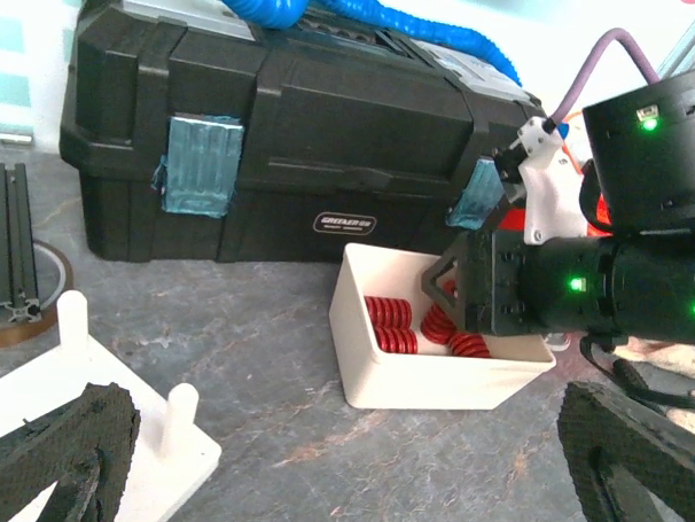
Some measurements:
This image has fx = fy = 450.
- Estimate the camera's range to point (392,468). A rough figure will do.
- About 30cm.
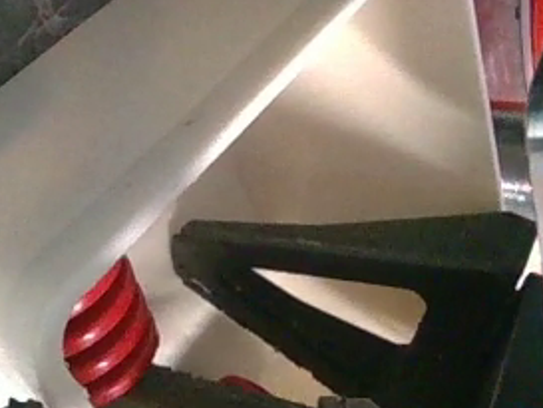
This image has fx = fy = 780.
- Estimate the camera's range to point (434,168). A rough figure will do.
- About 19cm.
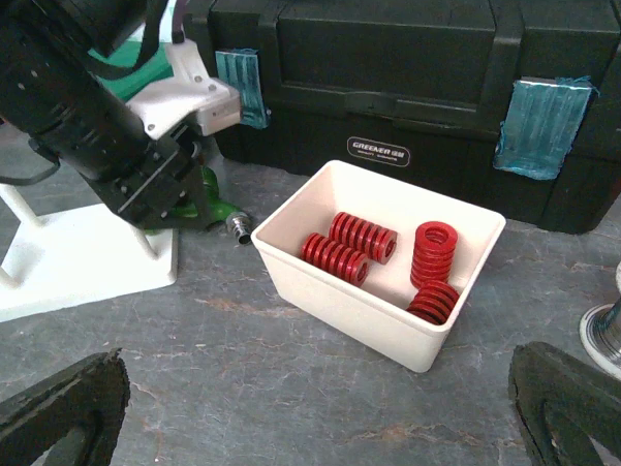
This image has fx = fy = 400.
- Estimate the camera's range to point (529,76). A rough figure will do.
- About 27cm.
